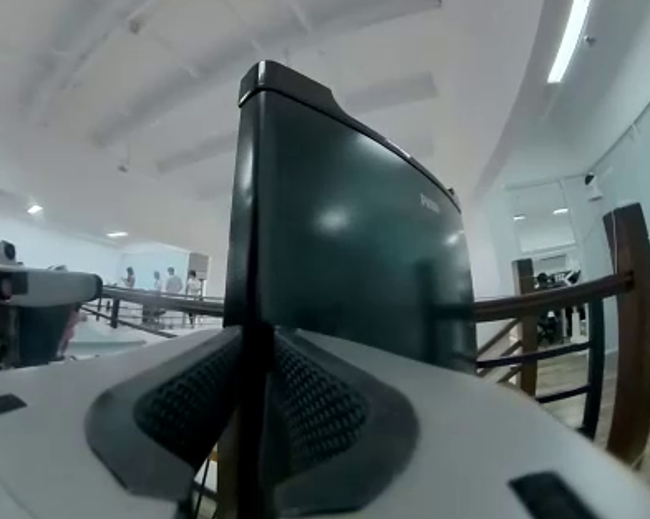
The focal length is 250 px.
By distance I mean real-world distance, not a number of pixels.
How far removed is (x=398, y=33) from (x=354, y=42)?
0.508 meters

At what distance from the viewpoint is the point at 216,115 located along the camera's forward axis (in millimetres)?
2915

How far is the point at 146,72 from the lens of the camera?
6.108ft

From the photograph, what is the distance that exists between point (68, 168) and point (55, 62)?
6.887 feet

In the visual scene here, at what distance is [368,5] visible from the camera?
1.707 m

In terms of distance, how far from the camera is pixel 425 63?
250.8 cm

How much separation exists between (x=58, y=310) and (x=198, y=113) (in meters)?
3.687

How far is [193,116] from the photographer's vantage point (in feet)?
9.305

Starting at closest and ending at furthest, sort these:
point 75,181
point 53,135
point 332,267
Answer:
point 332,267
point 53,135
point 75,181

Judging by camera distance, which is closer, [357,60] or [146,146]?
[357,60]

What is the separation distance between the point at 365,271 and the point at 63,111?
14.476 ft

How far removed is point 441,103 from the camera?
298.8 centimetres

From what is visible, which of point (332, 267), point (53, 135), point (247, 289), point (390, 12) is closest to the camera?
point (247, 289)

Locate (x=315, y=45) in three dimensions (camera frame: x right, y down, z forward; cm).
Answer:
(2.5, -217.6, 202.0)

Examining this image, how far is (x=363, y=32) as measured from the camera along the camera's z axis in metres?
2.011

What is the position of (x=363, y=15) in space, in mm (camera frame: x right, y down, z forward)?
(543, -2310, 1786)

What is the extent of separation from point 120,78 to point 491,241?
510.2cm

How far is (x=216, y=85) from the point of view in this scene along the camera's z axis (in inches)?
90.51

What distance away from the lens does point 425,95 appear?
9.936ft

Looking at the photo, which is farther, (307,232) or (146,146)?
(146,146)

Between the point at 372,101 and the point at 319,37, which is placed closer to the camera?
the point at 319,37

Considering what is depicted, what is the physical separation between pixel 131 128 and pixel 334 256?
162.78 inches

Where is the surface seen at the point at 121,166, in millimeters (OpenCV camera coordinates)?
(-3544, -1518, 3246)
